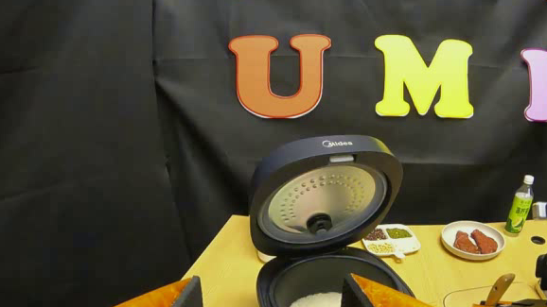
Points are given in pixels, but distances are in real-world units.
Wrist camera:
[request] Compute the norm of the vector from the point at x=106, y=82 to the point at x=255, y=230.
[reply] My estimate is 70.7 cm.
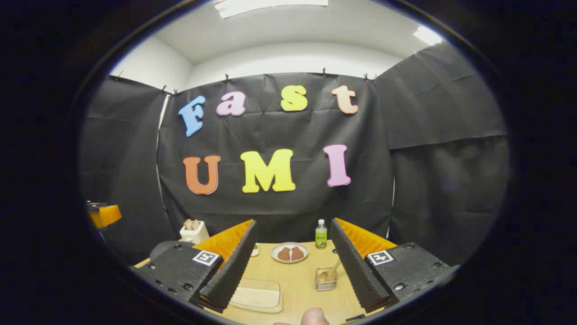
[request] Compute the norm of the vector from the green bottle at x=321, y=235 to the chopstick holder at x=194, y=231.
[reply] My estimate is 68.3 cm.
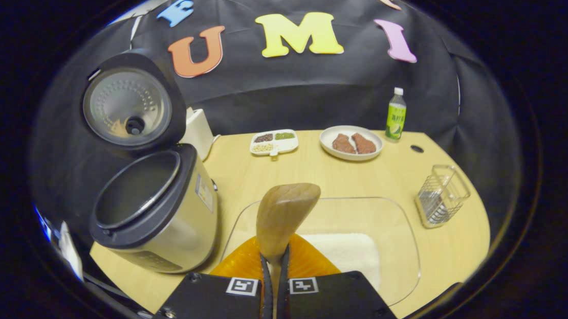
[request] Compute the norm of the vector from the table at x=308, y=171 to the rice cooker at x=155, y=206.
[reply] My estimate is 35.5 cm.
